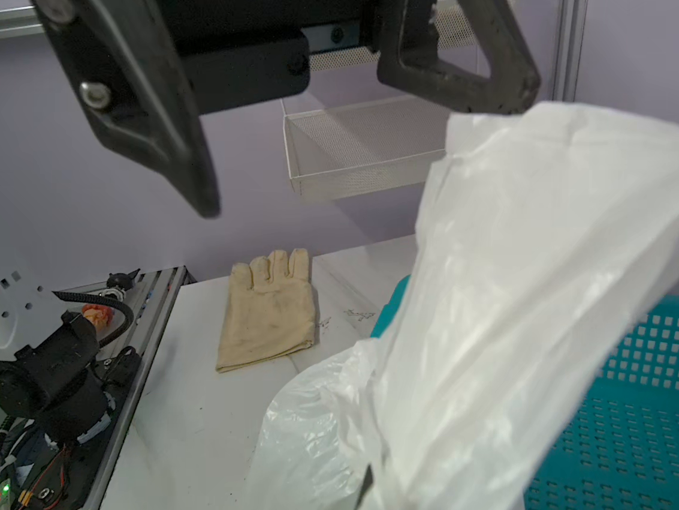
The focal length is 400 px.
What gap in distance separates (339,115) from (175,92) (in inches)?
23.66

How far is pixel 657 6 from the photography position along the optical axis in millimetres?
456

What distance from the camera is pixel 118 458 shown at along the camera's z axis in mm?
493

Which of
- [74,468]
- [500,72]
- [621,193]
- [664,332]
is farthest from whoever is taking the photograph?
[74,468]

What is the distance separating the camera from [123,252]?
77.6 cm

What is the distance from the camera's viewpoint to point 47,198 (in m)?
0.719

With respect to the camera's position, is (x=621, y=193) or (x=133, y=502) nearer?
(x=621, y=193)

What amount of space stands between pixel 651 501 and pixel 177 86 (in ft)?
1.477

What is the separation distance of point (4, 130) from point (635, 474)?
0.900 meters

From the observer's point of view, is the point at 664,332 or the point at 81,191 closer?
the point at 664,332

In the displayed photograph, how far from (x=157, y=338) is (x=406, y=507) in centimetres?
63.7

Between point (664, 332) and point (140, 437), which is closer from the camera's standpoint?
point (664, 332)

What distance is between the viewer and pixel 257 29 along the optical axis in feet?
0.465

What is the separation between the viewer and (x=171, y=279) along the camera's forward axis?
0.771 m

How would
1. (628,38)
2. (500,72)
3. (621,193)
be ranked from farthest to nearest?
1. (628,38)
2. (500,72)
3. (621,193)

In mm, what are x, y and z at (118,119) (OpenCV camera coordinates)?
(-59, -35, 119)

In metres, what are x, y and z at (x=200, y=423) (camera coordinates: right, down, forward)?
(-0.157, 0.184, 0.500)

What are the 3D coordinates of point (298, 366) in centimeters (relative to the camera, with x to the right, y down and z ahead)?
(-4.9, 13.5, 54.1)

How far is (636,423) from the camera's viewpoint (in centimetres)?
37.5

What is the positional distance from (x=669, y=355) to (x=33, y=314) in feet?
2.029

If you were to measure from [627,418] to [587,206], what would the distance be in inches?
17.46

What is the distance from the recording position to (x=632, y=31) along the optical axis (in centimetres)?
50.3

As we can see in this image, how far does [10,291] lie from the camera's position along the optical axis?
39.7 cm
